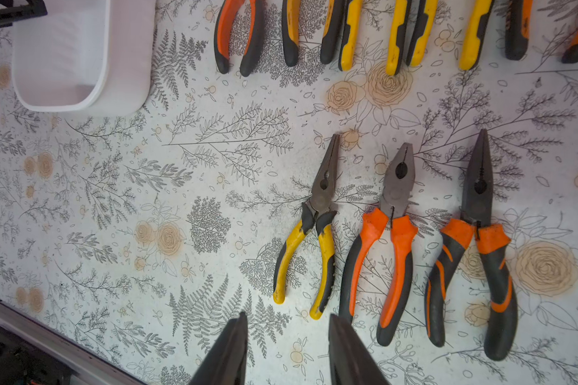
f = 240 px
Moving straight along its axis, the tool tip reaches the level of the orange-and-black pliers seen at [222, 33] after 24 centimeters.
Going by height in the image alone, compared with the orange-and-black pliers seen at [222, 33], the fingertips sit lower.
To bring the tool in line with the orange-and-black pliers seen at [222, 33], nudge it left.
